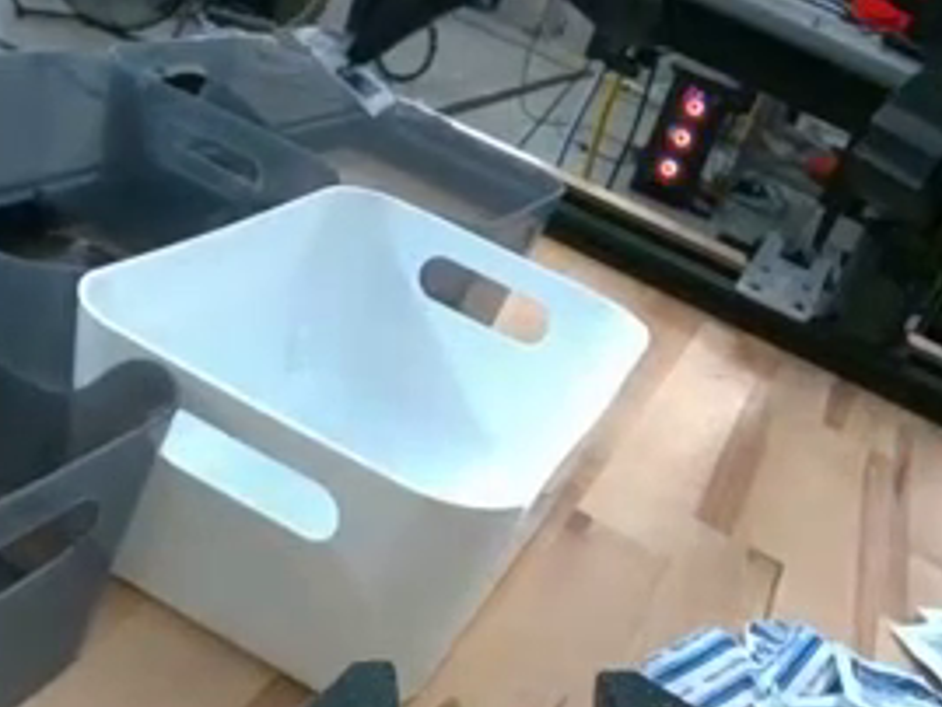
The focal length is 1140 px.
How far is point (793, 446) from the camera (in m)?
0.62
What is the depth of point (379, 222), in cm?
45.4
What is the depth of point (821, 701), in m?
0.41
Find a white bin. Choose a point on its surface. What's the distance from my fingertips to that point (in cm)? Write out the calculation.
Where the fingertips would meet: at (510, 705), depth ~ 11.0 cm
White bin: at (299, 432), depth ~ 28.9 cm
Forward = object depth - fingertip depth = 28.9 - 11.0 = 17.9 cm
Right of the fingertips ~ -3.7 cm
Down from the fingertips ~ -3.8 cm
Straight-line distance = sqrt(forward**2 + right**2 + down**2) = sqrt(17.9**2 + (-3.7)**2 + (-3.8)**2) = 18.7 cm
